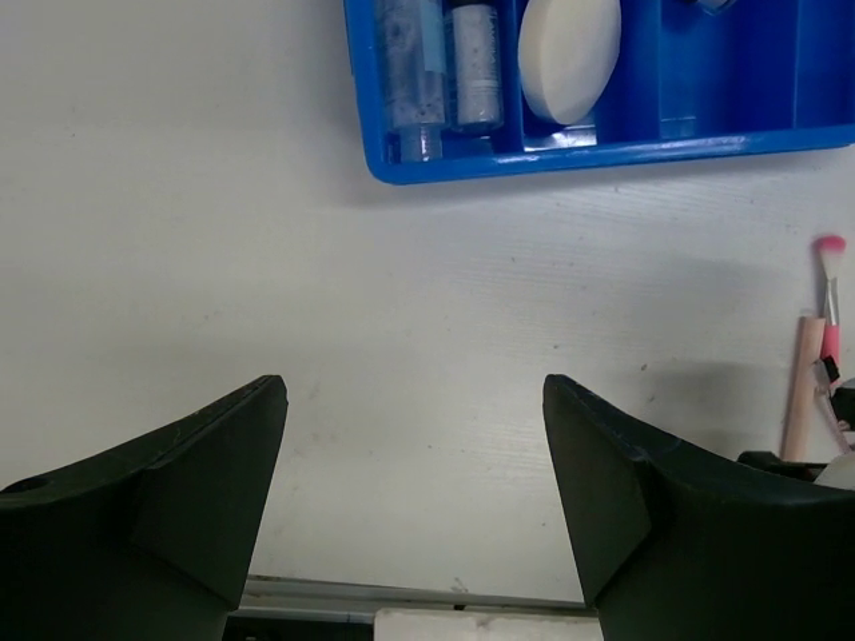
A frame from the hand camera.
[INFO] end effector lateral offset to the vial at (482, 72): Right: 3.8 centimeters.
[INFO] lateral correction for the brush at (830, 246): Right.
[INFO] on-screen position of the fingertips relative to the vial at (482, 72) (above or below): Below.
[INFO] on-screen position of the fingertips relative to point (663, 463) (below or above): Above.
